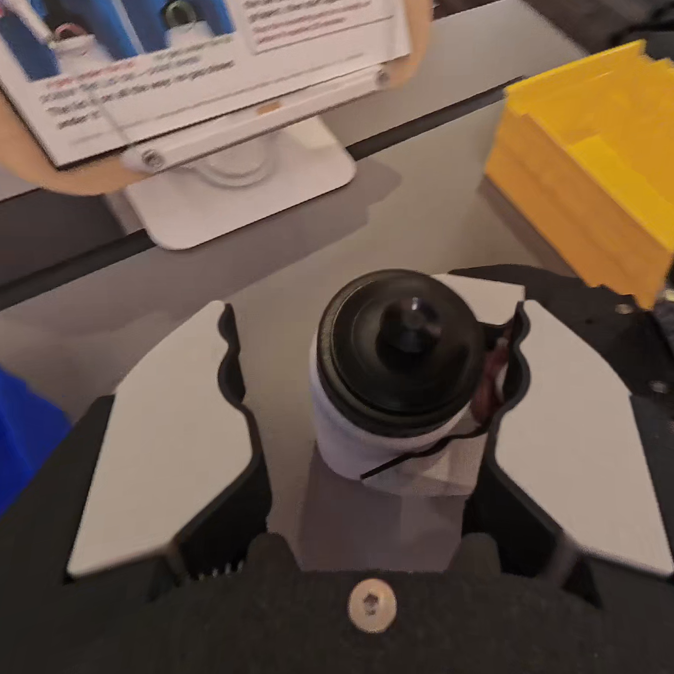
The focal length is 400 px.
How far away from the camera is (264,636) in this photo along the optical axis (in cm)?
4.8

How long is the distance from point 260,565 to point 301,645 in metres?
0.013

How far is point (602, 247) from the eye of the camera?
1.162ft

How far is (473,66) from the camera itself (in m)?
0.535

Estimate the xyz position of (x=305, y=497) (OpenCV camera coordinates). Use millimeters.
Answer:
(-21, 123, 317)

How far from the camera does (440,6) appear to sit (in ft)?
5.655

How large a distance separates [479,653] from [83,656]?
1.81 inches

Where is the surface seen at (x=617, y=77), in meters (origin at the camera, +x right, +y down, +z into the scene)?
(0.336, -0.310, 0.433)

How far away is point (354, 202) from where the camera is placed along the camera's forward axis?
1.419 ft

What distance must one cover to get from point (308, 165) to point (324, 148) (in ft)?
0.106

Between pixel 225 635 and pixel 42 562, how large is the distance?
0.105ft

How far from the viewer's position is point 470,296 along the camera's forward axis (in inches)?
7.81

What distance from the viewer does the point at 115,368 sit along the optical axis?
1.167 ft

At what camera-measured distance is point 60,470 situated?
0.076 m

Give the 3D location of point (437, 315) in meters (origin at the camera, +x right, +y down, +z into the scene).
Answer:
(0.036, -0.008, 0.134)

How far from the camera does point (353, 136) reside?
47.2 cm
